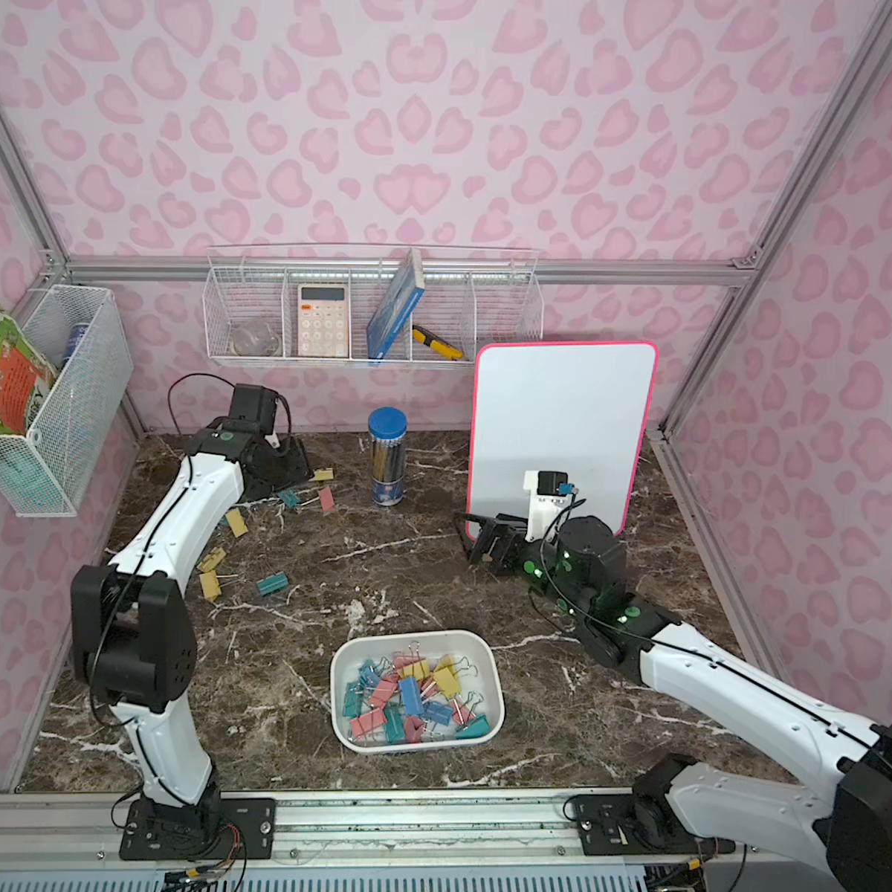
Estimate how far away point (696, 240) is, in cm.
95.2
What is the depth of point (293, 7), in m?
0.72
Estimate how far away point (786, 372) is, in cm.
93.4
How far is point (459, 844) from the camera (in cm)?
73.6
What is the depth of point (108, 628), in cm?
52.8
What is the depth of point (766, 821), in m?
0.52
